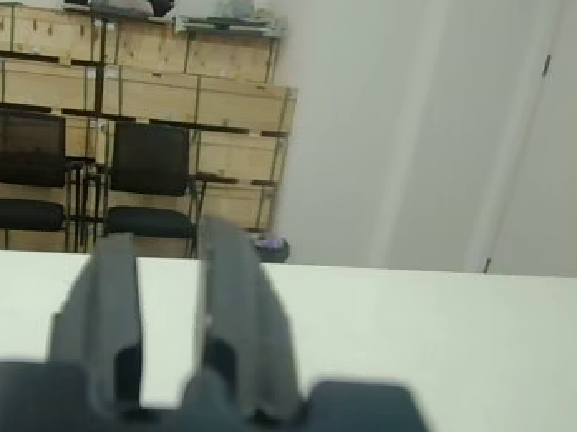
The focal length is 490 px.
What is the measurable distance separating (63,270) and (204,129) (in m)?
2.347

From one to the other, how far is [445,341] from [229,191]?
2461mm

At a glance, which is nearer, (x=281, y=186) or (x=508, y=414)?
(x=508, y=414)

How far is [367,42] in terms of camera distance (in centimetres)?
259.8

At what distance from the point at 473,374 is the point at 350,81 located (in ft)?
7.620

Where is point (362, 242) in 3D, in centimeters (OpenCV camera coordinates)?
(37.8, 14.7, 276.2)

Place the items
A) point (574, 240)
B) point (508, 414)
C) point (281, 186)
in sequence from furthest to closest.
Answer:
point (281, 186) > point (574, 240) > point (508, 414)

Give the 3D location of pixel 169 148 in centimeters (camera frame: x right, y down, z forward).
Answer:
(-62.9, -37.3, 264.0)

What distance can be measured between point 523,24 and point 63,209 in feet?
7.556

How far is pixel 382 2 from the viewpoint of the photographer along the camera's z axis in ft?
8.444

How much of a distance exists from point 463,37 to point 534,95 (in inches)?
16.22

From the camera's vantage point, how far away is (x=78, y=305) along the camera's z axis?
81 millimetres

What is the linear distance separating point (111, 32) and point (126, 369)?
2.991 metres

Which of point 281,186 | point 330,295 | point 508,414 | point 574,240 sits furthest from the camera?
point 281,186

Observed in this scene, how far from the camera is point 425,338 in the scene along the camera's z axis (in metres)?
0.520

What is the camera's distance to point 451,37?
2563mm

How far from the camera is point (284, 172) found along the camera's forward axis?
2.892 m

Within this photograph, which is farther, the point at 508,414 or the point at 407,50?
the point at 407,50

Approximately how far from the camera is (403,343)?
0.499 metres

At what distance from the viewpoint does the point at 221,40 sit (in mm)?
2844

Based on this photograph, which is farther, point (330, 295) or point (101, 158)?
point (101, 158)

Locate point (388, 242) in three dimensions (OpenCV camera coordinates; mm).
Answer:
(492, 143, 2677)

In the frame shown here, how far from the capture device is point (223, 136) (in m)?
2.823
